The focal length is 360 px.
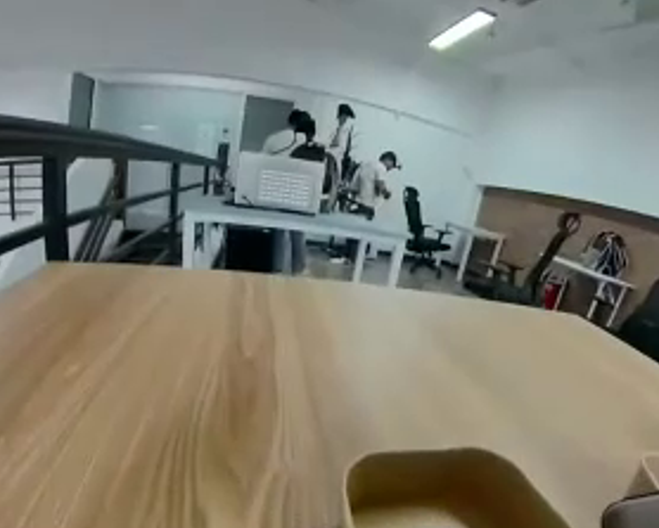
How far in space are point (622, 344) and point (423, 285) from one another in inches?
135.31

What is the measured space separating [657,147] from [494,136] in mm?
2633

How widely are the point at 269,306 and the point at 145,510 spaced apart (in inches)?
13.82

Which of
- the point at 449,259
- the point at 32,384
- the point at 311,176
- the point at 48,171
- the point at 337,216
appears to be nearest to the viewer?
the point at 32,384

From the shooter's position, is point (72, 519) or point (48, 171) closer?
point (72, 519)

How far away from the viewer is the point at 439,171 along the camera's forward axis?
530.8cm

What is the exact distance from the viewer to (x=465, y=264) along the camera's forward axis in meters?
4.729

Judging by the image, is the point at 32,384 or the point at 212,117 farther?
the point at 212,117

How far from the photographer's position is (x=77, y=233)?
3.548 metres

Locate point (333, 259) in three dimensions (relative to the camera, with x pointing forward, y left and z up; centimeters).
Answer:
(455.2, -4.1, 6.3)

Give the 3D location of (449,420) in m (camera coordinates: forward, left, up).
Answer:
(0.283, -0.107, -0.136)

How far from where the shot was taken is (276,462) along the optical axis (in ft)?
0.683

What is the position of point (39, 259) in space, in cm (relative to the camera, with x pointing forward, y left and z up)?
(282.9, 259.7, 18.4)

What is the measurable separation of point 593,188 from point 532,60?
2037 millimetres

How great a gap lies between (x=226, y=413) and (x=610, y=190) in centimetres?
393.7

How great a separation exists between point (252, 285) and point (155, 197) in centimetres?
141.6

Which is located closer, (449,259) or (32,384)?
(32,384)

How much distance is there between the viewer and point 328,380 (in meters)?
0.324

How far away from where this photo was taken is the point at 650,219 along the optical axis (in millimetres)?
2511

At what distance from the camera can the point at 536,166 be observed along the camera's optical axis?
13.154 ft

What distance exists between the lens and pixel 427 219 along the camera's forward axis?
5.451 meters

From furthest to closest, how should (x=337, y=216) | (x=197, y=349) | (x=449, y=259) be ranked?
1. (x=449, y=259)
2. (x=337, y=216)
3. (x=197, y=349)

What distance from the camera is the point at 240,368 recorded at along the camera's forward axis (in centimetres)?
32.4
